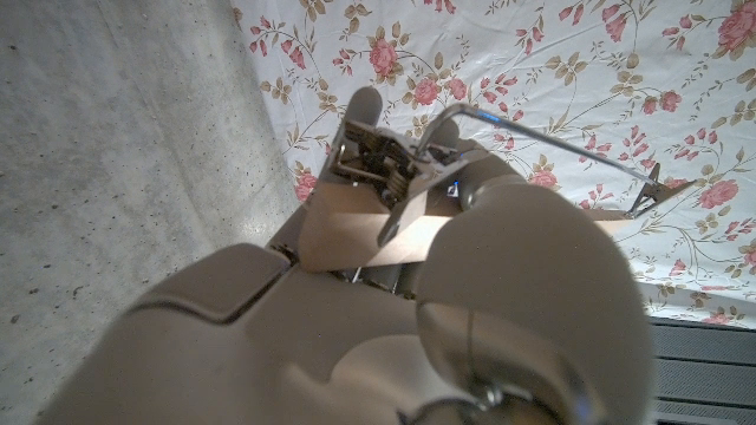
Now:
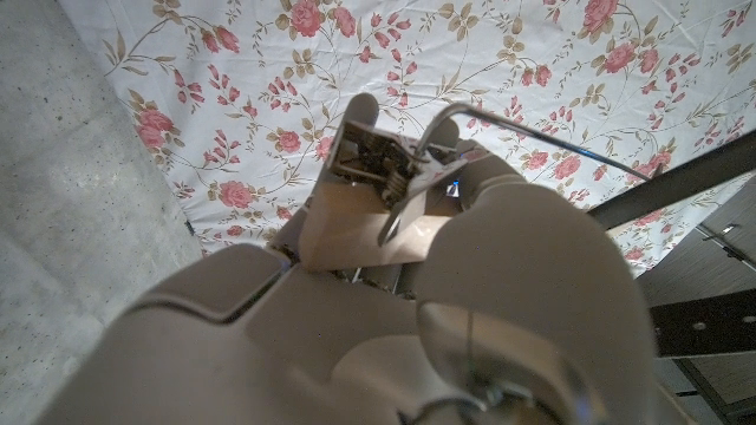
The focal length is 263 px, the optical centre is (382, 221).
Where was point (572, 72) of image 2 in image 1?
[710, 92]
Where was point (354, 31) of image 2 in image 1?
[465, 94]
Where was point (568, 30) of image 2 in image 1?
[699, 53]
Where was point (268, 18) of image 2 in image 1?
[397, 97]
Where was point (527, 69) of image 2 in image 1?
[648, 98]
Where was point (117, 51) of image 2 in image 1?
[293, 136]
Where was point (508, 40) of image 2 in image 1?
[623, 75]
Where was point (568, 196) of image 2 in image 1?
[725, 227]
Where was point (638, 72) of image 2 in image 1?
out of view
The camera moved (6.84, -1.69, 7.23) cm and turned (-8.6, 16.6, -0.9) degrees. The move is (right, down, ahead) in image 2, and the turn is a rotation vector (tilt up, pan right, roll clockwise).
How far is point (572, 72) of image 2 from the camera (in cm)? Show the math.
Same point in image 1: (710, 92)
Lens distortion: small, but non-square pixels can throw off triangulation
Depth by eye ~ 52.6 cm
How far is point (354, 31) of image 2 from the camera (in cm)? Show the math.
Same point in image 1: (465, 94)
Lens distortion: small, but non-square pixels can throw off triangulation
Depth by eye ~ 46.0 cm
